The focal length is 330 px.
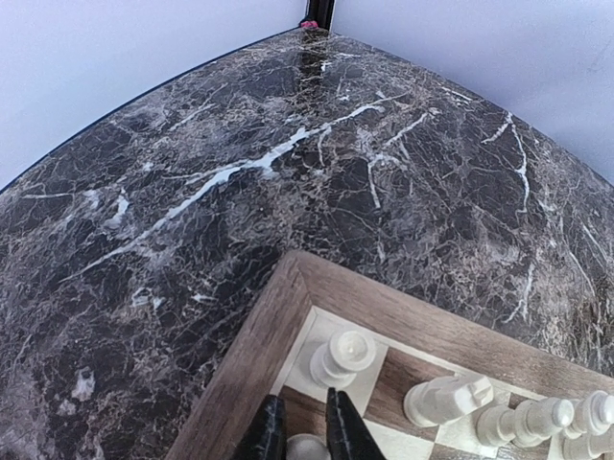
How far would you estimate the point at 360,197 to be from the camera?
207 mm

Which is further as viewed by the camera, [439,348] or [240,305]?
[240,305]

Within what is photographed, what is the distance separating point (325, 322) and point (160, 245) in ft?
0.34

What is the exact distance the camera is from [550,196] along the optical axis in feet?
0.78

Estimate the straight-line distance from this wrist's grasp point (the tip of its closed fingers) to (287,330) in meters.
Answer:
0.03

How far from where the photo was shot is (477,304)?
0.552 feet

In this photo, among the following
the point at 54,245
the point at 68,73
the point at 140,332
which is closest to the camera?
the point at 140,332

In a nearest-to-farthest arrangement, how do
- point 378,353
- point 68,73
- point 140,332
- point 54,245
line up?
point 378,353
point 140,332
point 54,245
point 68,73

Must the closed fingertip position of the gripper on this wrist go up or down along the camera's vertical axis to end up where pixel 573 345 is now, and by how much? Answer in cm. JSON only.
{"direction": "down", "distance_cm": 2.0}

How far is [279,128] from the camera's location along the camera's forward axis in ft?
0.79

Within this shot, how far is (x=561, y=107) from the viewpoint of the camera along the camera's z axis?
322mm

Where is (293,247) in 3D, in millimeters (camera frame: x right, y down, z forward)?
(-3, 9, 179)

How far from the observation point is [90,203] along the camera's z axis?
0.18 meters

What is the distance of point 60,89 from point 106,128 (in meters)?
0.06

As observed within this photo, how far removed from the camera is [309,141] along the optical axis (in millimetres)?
236

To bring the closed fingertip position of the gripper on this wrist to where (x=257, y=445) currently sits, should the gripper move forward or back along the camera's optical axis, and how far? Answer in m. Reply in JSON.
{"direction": "back", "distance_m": 0.028}

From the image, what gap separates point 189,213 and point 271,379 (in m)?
0.11

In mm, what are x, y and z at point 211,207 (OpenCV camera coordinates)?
(-52, -14, 190)

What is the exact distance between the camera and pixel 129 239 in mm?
170

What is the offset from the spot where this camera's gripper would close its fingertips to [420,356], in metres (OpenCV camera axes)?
(0.045, -0.005, 0.025)

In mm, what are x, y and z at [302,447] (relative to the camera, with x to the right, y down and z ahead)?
(1, 70, 92)

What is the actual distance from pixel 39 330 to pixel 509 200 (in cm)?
32.8

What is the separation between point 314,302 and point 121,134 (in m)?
0.20

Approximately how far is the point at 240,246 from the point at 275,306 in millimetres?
59

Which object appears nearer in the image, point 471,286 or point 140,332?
point 140,332

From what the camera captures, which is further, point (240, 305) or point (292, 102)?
point (292, 102)

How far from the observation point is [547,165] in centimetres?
26.9
